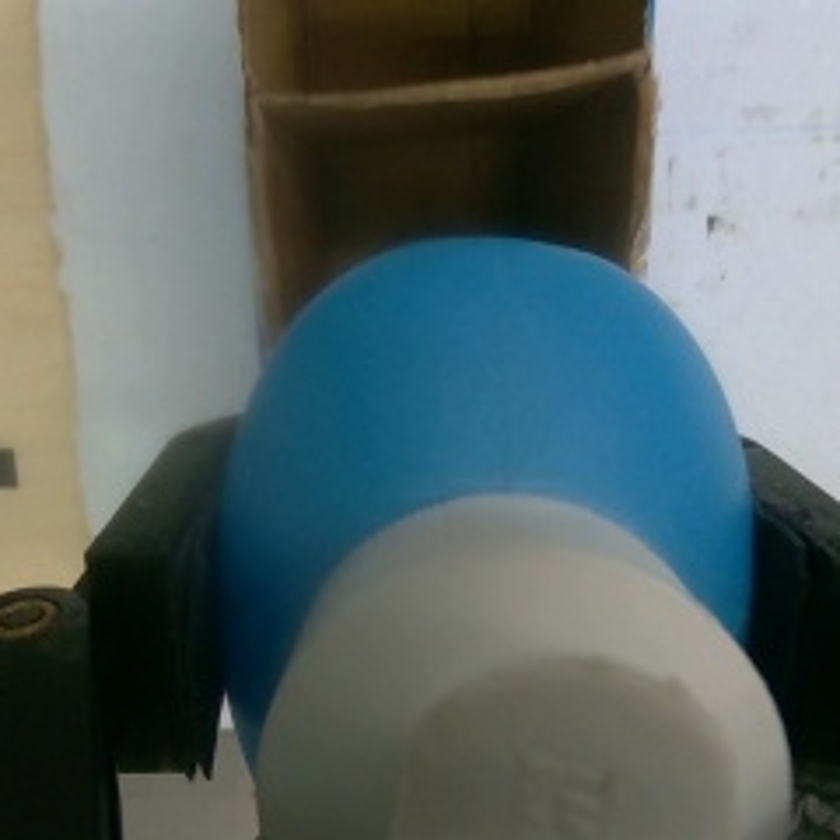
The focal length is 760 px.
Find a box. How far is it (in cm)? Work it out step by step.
Location: (453, 99)
Edge pixels: (249, 170), (648, 150)
Apparent span = sqrt((648 - 249)^2 + (170 - 150)^2) = 400 px
True span: about 9.8 cm
Depth = focal length * true span / apparent span = 760 * 9.8 / 400 = 18.6 cm
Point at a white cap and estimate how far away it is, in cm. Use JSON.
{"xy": [519, 698], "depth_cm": 5.0}
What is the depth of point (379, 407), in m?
0.075
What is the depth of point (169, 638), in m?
0.072
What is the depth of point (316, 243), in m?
0.300
